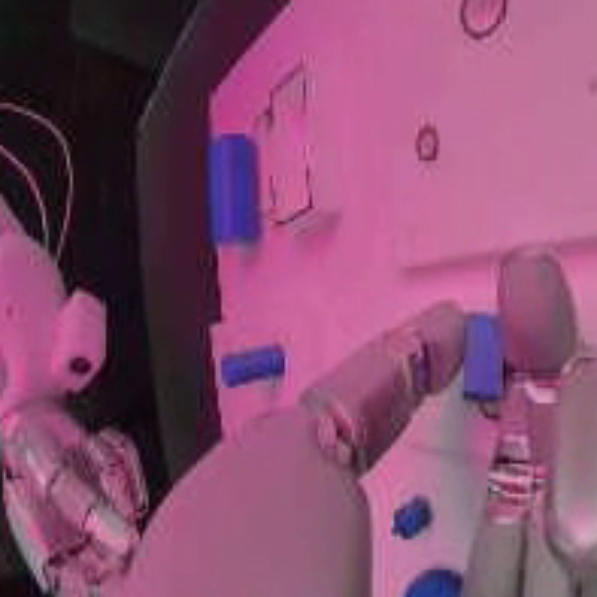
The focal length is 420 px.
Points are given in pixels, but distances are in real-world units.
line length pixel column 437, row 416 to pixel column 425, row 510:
4.0 centimeters.
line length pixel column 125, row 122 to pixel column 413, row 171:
100.9 centimeters.
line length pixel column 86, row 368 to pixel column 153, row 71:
96.4 centimeters.
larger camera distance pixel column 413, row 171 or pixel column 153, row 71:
Pixel column 153, row 71.
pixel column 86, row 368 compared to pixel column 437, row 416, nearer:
Pixel column 437, row 416.
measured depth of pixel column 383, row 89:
18.7 centimeters.
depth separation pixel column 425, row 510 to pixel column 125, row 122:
82.6 centimeters.
